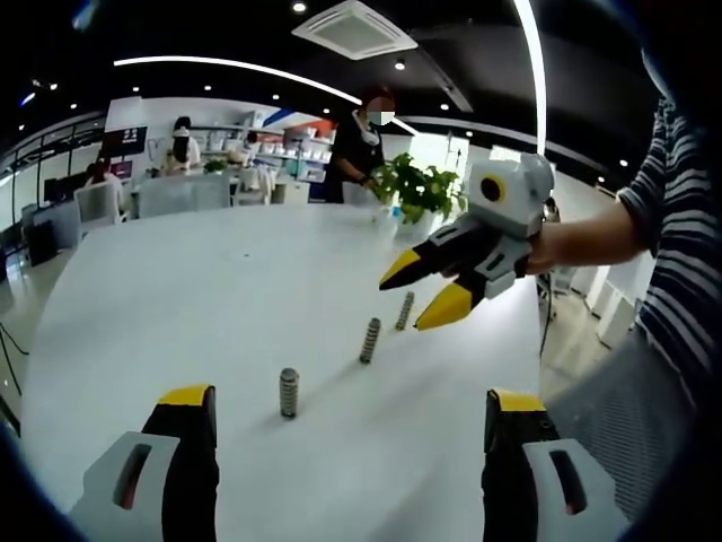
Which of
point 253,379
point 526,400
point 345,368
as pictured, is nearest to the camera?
point 526,400

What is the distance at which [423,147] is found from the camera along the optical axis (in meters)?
4.951

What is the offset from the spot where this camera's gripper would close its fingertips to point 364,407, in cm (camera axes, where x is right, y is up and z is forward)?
(0.3, -6.4, 9.2)

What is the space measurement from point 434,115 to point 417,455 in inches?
223.20

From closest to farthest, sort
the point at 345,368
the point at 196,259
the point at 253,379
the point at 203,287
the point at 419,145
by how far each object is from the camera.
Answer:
1. the point at 253,379
2. the point at 345,368
3. the point at 203,287
4. the point at 196,259
5. the point at 419,145

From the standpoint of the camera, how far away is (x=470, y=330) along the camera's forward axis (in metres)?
0.365

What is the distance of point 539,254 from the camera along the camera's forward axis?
0.196m

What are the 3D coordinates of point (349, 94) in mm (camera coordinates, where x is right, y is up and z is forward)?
(-195, 3907, 3919)

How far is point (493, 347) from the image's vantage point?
325 millimetres

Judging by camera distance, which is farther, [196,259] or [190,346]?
[196,259]

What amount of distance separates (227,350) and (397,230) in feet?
2.481

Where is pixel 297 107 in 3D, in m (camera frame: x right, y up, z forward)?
(-1.326, 3.730, 4.079)

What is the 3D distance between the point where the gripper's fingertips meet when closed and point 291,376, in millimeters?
67

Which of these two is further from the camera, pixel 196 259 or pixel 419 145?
pixel 419 145

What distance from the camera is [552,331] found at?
7.091 ft

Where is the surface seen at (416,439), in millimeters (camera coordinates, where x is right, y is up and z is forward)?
(53, -145, 177)

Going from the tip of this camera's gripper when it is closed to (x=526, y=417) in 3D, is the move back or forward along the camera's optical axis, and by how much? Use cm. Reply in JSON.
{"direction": "back", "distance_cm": 4.9}

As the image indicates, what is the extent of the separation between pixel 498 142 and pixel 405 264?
5.704m

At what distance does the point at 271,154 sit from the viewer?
4035mm

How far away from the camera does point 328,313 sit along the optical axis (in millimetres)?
344

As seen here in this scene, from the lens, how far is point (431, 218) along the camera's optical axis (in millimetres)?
849

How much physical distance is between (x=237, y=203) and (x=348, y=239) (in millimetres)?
2247

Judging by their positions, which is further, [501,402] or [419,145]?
[419,145]

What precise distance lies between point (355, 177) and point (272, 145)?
3.844 meters

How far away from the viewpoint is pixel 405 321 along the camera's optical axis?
336 millimetres

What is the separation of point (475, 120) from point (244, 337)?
18.064ft

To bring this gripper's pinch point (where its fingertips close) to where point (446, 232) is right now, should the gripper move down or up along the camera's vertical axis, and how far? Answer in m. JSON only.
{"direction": "up", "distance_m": 0.108}
